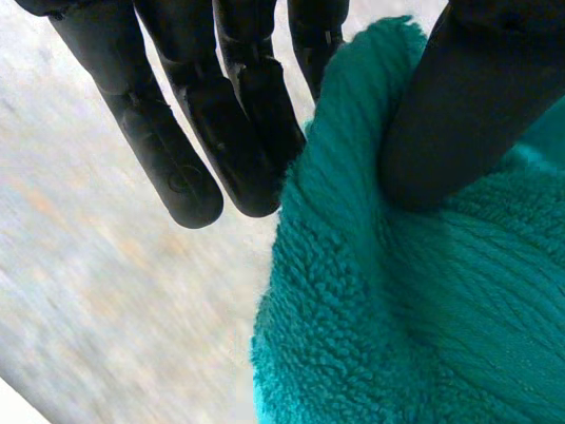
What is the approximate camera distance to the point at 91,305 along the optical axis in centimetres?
66.5

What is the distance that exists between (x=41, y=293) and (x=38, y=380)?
0.435 feet

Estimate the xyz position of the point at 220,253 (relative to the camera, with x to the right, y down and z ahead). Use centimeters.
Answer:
(-10.1, 6.9, 68.8)

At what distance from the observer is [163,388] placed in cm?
66.2

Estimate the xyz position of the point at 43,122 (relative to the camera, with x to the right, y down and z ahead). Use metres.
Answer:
(-0.383, -0.143, 0.686)

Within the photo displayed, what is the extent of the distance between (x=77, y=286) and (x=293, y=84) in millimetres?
486

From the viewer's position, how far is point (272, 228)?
0.698 meters

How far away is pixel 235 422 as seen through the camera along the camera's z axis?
2.181 feet

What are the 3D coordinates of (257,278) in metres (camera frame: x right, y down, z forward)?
(-0.040, 0.111, 0.689)

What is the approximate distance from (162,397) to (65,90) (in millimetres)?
520

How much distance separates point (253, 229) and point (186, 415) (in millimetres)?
316

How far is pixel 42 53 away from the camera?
0.696 metres

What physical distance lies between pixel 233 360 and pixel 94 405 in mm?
224

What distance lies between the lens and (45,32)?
2.306ft

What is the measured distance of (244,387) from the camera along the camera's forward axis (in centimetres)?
67.1

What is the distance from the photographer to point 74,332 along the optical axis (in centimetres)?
65.9

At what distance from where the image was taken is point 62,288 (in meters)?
0.664

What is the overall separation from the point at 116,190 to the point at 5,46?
0.959 ft
